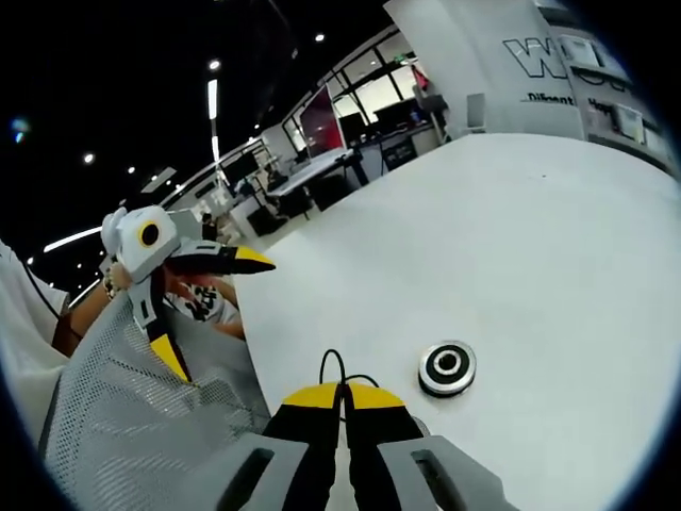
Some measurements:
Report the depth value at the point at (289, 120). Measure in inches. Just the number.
171
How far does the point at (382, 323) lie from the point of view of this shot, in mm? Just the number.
215
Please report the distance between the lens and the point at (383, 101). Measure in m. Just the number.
2.76
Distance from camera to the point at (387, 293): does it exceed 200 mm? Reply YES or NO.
YES
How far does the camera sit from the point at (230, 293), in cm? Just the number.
74
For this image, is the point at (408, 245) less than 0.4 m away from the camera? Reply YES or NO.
YES
